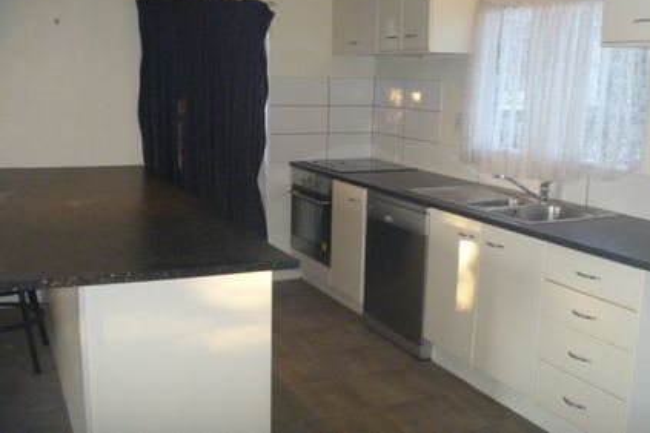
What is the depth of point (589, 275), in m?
2.552
